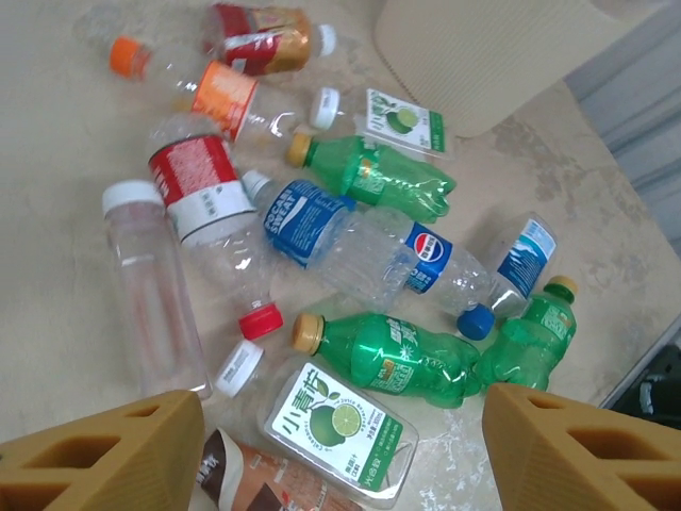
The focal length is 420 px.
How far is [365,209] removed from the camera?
395mm

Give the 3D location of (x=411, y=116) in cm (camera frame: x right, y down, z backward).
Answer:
(8.0, -14.4, -44.0)

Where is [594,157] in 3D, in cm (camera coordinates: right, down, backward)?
(39.4, -14.6, -62.7)

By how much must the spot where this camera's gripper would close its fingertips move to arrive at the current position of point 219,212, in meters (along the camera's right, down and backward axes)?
(-0.084, -0.063, -0.203)

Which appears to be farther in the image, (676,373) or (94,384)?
(676,373)

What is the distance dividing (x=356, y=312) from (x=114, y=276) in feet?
0.662

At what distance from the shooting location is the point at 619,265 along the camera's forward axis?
1.845 feet

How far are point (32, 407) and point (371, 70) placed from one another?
1.516 feet

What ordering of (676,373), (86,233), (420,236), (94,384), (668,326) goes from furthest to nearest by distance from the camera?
(668,326), (676,373), (420,236), (86,233), (94,384)

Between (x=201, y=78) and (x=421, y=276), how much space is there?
9.80 inches

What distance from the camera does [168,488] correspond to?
0.077 m

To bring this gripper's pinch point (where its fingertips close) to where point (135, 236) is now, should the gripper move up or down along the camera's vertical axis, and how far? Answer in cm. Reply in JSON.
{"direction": "up", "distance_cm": 4.5}

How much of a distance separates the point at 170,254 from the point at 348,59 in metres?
0.333

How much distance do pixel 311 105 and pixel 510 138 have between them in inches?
11.30

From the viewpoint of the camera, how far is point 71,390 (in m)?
0.278

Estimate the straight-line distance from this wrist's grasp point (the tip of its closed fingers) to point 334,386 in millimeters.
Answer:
224

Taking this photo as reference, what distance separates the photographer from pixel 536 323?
39.5 cm

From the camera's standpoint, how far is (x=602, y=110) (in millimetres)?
700

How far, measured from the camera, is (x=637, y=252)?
1.932ft

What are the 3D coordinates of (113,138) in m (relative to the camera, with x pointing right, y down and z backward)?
(-0.188, -0.096, -0.348)

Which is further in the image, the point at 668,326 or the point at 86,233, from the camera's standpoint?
the point at 668,326

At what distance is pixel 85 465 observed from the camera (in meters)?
0.073

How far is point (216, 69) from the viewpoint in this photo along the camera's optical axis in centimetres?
34.0

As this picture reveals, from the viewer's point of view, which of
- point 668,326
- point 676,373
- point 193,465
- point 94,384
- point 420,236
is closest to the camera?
point 193,465

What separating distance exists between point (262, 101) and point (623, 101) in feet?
2.075

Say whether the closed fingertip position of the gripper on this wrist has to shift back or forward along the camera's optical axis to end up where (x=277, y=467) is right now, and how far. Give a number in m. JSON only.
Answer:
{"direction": "forward", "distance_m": 0.180}

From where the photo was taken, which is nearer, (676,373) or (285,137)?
(285,137)
